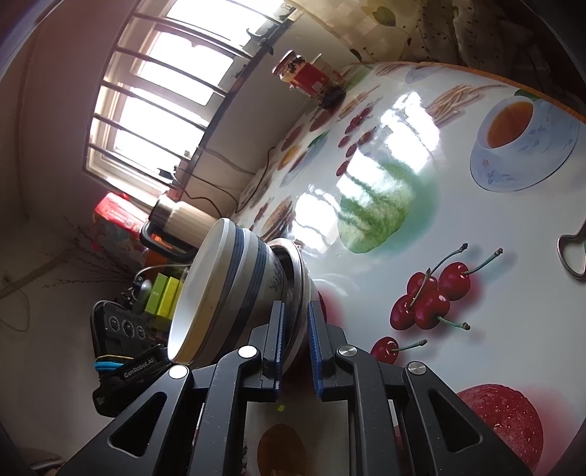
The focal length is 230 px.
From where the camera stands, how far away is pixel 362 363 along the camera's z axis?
2.74 inches

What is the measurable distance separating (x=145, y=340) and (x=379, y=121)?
1.245 feet

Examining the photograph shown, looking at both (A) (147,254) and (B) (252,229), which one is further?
(A) (147,254)

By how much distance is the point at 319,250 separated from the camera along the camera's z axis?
0.20 meters

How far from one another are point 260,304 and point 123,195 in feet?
3.27

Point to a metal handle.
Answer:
(573,253)

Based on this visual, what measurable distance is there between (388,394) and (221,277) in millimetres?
93

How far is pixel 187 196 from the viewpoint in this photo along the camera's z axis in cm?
78.4

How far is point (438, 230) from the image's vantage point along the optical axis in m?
0.11

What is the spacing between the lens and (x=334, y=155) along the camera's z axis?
0.853 ft

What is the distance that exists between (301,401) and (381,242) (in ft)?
0.40

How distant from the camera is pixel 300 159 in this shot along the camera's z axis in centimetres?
37.2

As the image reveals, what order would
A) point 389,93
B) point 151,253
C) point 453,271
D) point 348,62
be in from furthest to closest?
point 151,253
point 348,62
point 389,93
point 453,271

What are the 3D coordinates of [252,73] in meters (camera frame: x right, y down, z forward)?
(-0.117, -0.506, 0.500)

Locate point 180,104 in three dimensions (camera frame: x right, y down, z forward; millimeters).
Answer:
(-400, -516, 609)

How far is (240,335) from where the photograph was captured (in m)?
0.12

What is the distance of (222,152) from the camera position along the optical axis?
0.68 meters

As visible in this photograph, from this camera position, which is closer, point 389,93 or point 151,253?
point 389,93
